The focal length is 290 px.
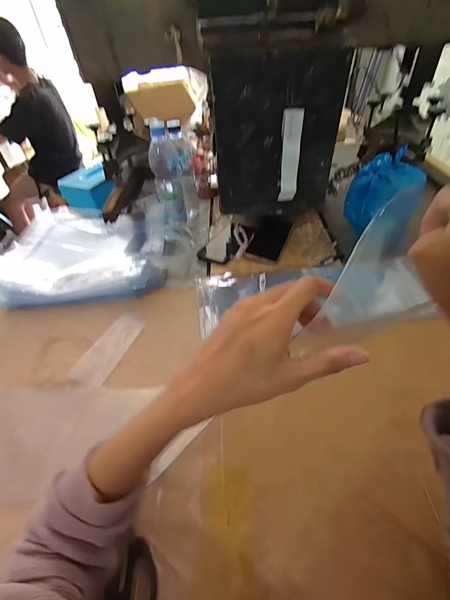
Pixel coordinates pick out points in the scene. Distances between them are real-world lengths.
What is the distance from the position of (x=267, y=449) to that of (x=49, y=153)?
208.6 cm

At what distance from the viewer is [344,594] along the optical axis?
0.275m

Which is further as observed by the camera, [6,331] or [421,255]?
[6,331]

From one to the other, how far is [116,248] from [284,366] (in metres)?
0.682

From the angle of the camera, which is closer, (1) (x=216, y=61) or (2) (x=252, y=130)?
(1) (x=216, y=61)

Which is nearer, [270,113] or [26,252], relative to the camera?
[270,113]

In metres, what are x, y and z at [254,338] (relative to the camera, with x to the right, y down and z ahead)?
(0.020, 0.025, 0.194)

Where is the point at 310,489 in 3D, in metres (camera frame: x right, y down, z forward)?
(0.097, 0.215, 0.332)

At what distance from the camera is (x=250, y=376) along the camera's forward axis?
0.194 meters

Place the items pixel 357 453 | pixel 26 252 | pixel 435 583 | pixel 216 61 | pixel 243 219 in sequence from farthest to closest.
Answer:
pixel 243 219
pixel 26 252
pixel 216 61
pixel 357 453
pixel 435 583

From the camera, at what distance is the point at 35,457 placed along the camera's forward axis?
15.37 inches

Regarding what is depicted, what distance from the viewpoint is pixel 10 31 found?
4.708 feet

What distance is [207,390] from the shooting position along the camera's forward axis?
0.649 ft

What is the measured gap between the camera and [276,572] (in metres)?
0.293

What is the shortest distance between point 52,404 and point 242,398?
1.221ft

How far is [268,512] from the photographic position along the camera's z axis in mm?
325

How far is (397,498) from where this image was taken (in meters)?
0.320

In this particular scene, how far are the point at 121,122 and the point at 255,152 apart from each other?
42.8 cm

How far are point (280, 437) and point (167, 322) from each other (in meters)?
0.281

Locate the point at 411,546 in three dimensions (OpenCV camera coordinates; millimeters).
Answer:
(185, 244, 291)

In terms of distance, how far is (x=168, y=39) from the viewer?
0.539 m

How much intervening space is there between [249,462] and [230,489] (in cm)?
3.7

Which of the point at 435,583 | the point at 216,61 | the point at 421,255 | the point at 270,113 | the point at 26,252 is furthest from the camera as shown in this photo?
the point at 26,252
